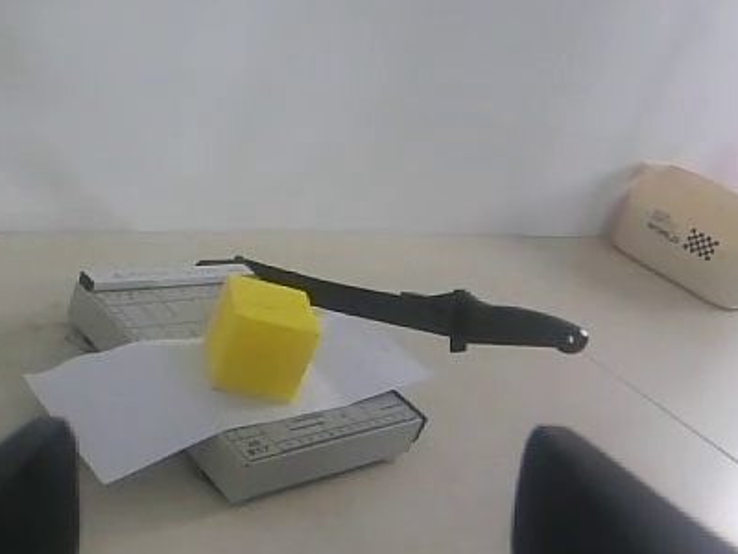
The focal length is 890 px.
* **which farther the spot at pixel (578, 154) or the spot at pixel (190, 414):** spot at pixel (578, 154)
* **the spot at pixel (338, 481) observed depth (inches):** 24.8
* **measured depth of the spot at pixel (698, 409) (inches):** 39.3
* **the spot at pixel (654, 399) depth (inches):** 38.6
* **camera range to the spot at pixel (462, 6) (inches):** 38.9
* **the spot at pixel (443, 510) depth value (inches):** 25.5
